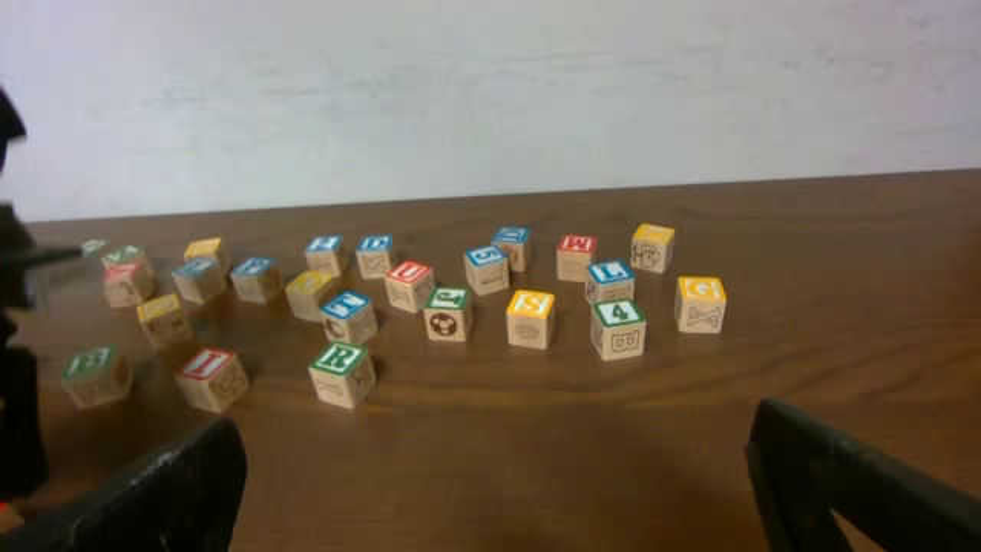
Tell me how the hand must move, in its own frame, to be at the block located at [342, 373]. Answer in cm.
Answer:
It's 9.3 cm to the left, 11.9 cm down and 19.0 cm forward.
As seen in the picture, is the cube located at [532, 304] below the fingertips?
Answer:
No.
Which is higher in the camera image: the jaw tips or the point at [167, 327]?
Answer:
In the camera image, the point at [167, 327] appears higher than the jaw tips.
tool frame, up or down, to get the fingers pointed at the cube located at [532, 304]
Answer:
In the gripper's own frame, the vertical direction toward the cube located at [532, 304] is down.
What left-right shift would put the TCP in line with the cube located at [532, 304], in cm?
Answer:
My estimate is 3.2 cm to the right.
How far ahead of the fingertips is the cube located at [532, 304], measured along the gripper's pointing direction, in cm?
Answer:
About 24.9 cm.
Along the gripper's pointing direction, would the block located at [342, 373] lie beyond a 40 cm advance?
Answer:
No.
